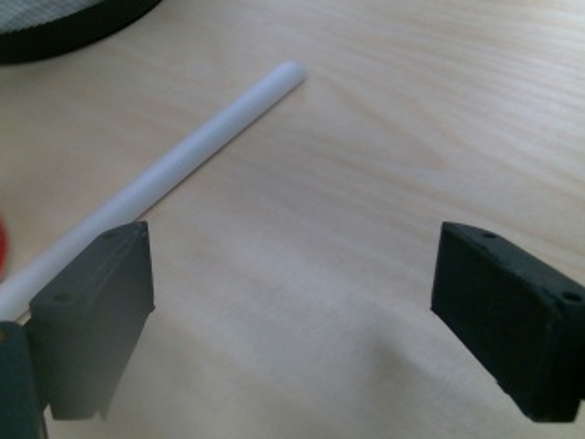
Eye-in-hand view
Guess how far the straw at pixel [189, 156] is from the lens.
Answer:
About 15.7 cm.
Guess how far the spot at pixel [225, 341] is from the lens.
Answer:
About 12.7 cm.
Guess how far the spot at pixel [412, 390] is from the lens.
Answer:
About 12.3 cm.
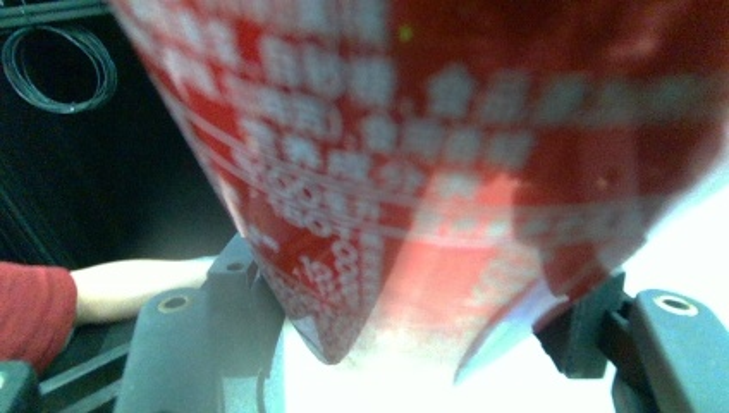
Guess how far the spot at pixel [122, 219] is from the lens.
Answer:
About 114.4 cm.
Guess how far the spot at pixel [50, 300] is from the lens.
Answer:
About 40.7 cm.
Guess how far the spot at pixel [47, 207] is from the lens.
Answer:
About 102.2 cm.
